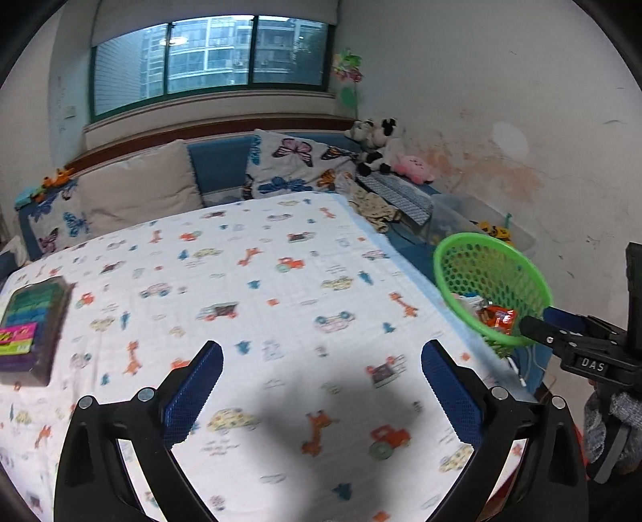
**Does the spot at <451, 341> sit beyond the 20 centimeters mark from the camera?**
yes

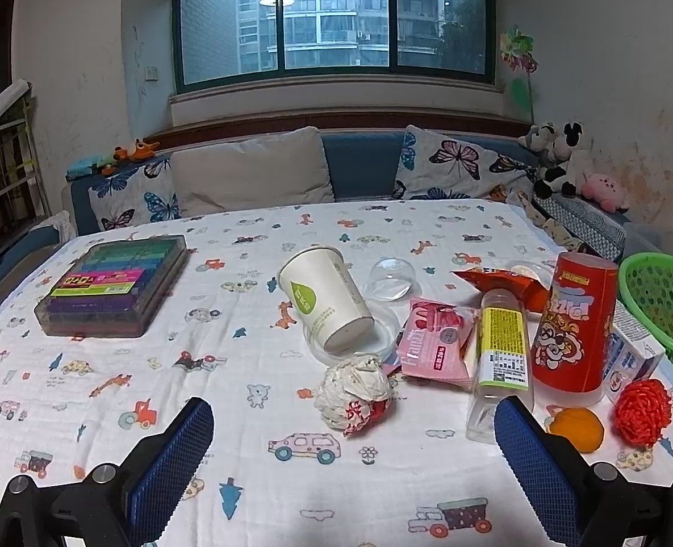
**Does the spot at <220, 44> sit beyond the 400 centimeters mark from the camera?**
no

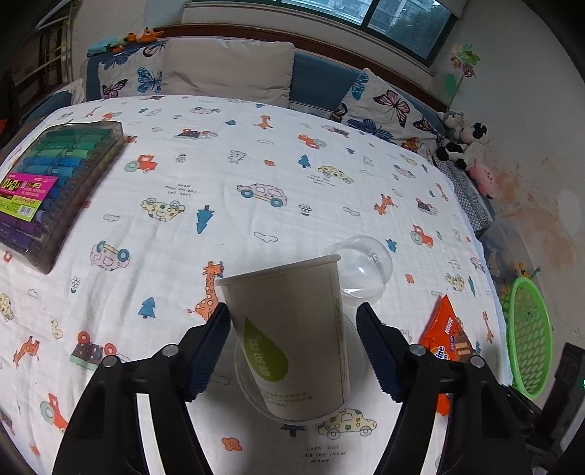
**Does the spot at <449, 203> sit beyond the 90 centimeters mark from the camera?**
no

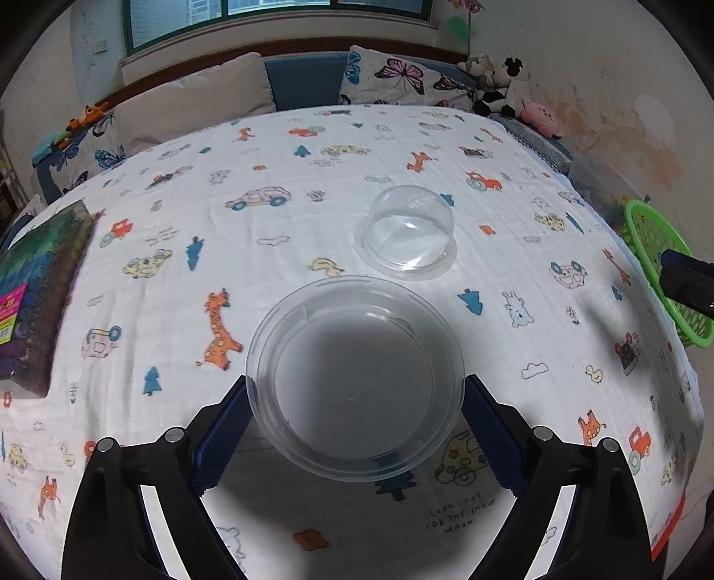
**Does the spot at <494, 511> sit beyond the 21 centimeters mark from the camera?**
no

